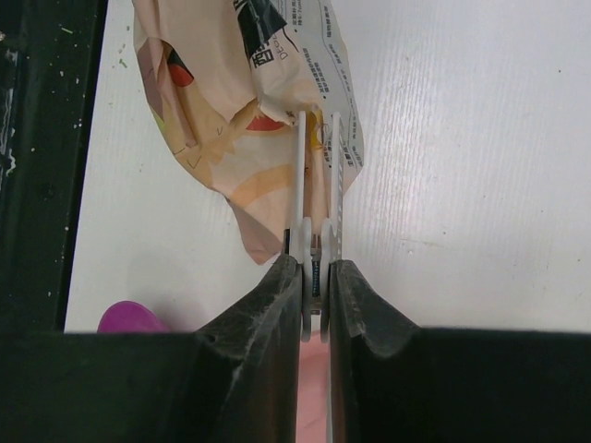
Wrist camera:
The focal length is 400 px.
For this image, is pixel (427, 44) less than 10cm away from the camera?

Nope.

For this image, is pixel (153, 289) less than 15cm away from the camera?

Nope.

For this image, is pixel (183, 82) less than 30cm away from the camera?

Yep.

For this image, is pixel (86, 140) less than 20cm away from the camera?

Nope.

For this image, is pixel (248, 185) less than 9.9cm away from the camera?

Nope.

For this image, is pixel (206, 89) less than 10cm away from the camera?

Nope.

